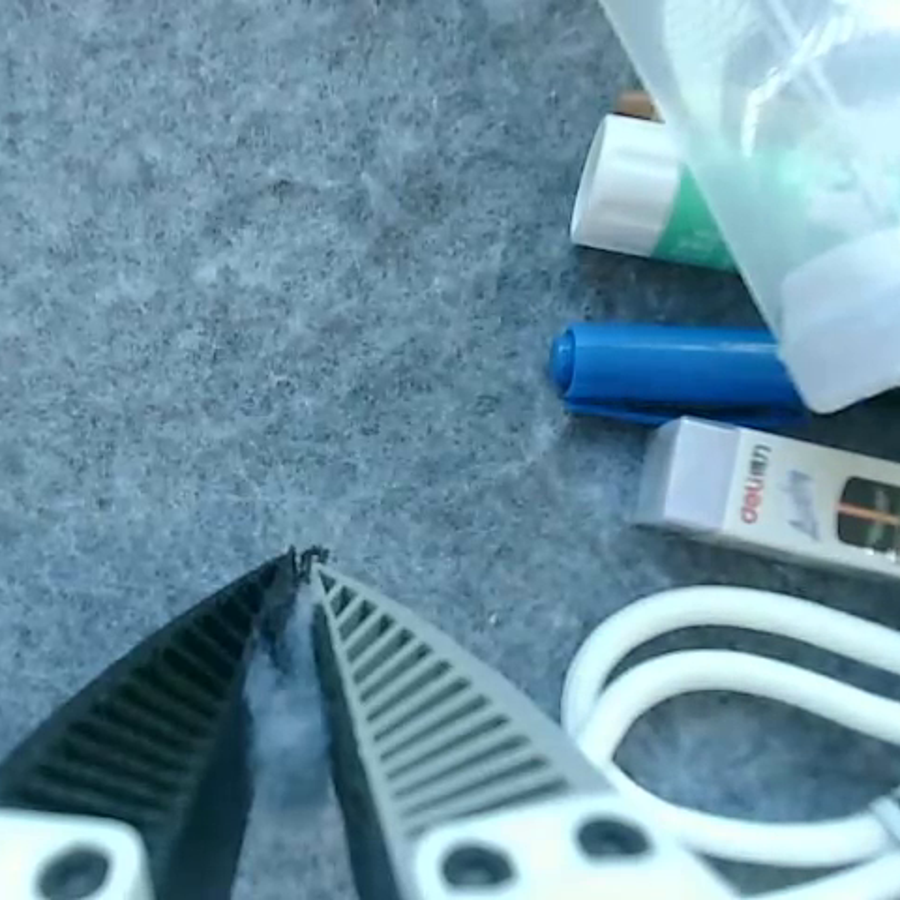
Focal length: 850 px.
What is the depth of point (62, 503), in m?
0.137
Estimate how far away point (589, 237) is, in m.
0.139
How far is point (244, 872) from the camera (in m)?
0.128
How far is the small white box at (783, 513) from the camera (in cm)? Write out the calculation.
True size ≈ 1.7 cm
Opposite edges: (774, 555), (800, 440)
Size in the image = √((800 − 774)² + (555 − 440)²) = 118 px
Distance from the camera = focal length × true size / size in the image = 850 × 1.7 / 118 = 12.2 cm
